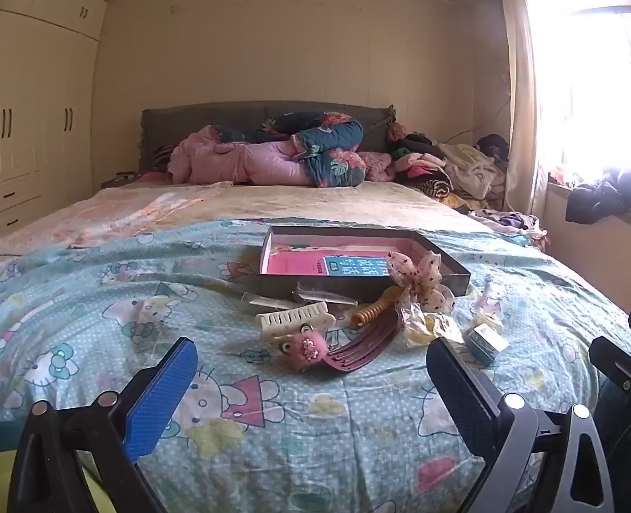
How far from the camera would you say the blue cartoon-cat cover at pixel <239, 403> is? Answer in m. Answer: 0.202
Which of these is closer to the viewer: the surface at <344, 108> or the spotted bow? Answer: spotted bow
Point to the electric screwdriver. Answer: Electric screwdriver not visible.
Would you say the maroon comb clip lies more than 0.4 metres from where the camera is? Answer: No.
